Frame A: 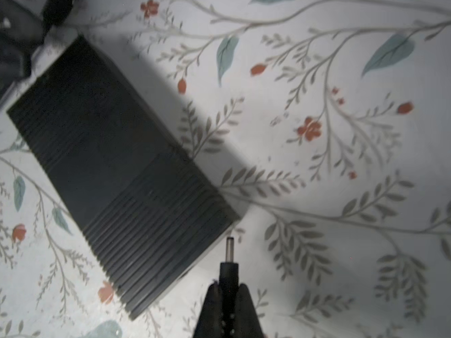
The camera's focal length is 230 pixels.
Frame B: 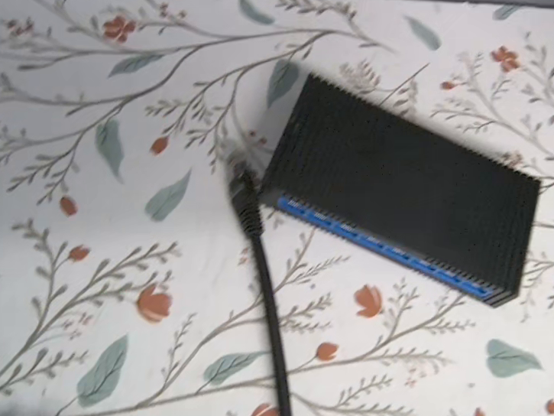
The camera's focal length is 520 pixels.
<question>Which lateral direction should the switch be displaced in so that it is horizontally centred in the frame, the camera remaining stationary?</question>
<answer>Left.</answer>
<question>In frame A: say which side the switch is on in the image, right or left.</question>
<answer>Left.</answer>
